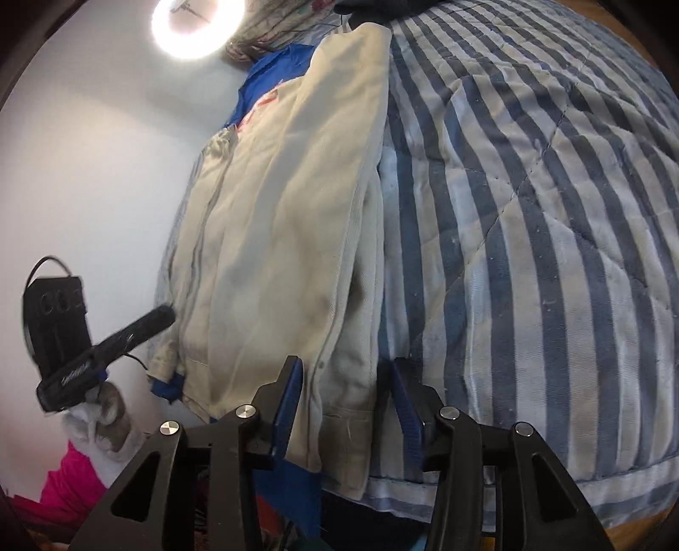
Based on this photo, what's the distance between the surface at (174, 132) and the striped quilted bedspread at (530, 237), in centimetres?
It's about 106.4 cm.
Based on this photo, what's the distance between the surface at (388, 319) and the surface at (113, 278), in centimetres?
It's about 79.5 cm.
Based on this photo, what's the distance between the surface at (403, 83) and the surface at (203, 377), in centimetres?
It's about 36.1 cm.
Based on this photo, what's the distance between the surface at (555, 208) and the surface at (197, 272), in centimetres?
It's about 37.5 cm.
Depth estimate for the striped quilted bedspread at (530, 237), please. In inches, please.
About 3.9 in from the camera.
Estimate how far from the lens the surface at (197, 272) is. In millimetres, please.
It's about 322 mm away.
